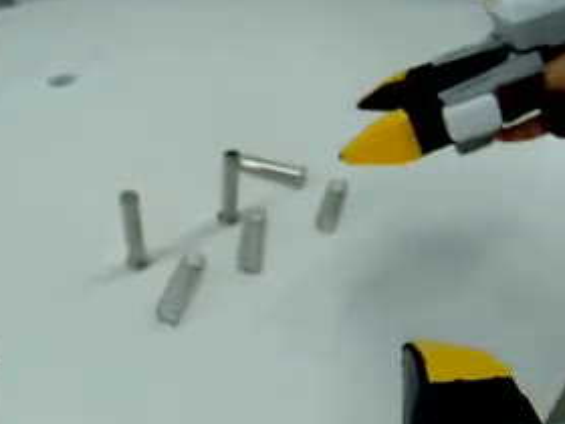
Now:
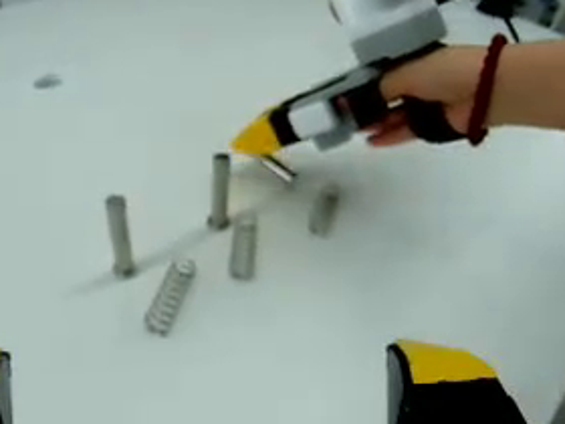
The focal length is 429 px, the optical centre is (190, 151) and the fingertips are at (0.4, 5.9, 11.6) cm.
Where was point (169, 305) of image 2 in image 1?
[179, 297]
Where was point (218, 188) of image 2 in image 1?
[228, 184]
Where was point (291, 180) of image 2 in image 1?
[299, 176]
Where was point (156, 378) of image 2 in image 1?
[165, 369]
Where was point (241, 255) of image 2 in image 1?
[250, 249]
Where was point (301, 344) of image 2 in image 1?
[309, 336]
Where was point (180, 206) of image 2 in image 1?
[191, 202]
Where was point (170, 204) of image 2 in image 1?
[181, 200]
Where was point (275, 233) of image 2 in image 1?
[283, 228]
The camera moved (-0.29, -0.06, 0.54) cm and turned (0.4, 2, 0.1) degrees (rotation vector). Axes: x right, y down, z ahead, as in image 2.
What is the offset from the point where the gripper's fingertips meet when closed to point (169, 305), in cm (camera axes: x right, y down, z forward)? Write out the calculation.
Match in image 1: (179, 297)
Lens distortion: small
With the camera's turn undone = (179, 297) rotated by (-0.4, -2, -0.1) degrees = (164, 301)
Disparity in x = 164 − 169 = -5 px, too small to triangulate
Depth ≈ 24.1 cm
Right of the camera ≈ -1.3 cm
Down from the camera ≈ 9.1 cm
Offset = (right, down, depth) − fingertips = (-1.3, 9.1, 24.1) − (0.4, 5.9, 11.6) = (-1.7, 3.2, 12.5) cm
Between the fingers? no
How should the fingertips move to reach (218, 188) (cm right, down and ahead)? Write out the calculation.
Match in image 1: (228, 184)
Lens distortion: small
With the camera's turn undone = (228, 184) rotated by (-0.4, -2, -0.1) degrees = (213, 187)
Disparity in x = 213 − 218 = -5 px, too small to triangulate
Depth ≈ 28.7 cm
Right of the camera = (x − centre x) × depth / focal length = (218 − 190) × 28.7 / 429 = 1.9 cm
Down from the camera = (y − centre y) × depth / focal length = (188 − 151) × 28.7 / 429 = 2.5 cm
Offset = (right, down, depth) − fingertips = (1.9, 2.5, 28.7) − (0.4, 5.9, 11.6) = (1.5, -3.4, 17.1) cm
Between the fingers? no
